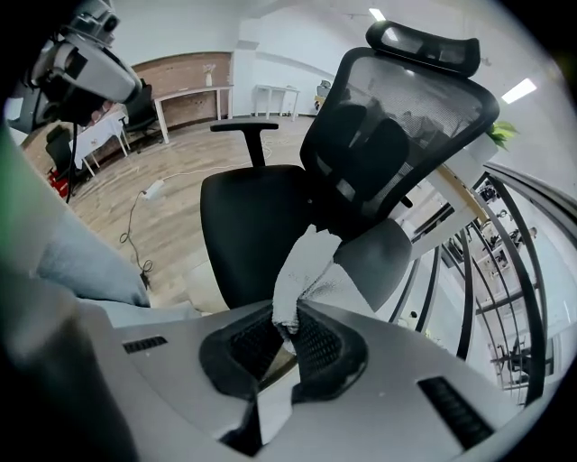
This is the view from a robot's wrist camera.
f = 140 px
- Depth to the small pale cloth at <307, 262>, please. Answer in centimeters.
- 11.6 cm
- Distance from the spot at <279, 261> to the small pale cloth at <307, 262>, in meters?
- 0.230 m
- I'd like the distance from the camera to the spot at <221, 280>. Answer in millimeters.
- 297 mm
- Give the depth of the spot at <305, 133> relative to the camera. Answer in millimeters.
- 2304 mm
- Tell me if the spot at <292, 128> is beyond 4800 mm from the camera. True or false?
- False
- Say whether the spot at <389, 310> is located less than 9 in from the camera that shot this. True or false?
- False
